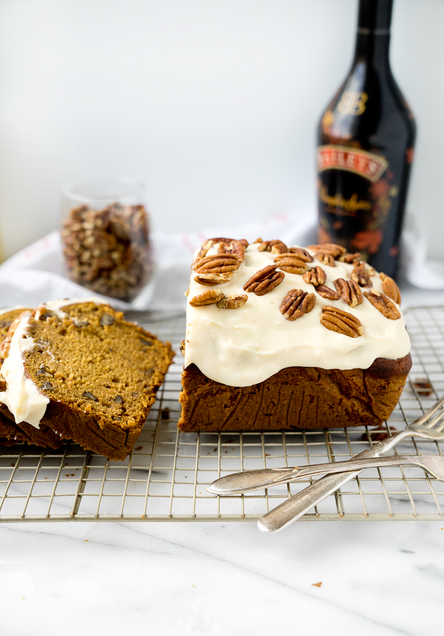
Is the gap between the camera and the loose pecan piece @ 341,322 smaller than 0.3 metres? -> no
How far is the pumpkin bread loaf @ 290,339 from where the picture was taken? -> about 0.503 metres
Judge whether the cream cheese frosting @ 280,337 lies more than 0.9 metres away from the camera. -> no
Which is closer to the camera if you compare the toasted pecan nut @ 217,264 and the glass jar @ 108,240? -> the toasted pecan nut
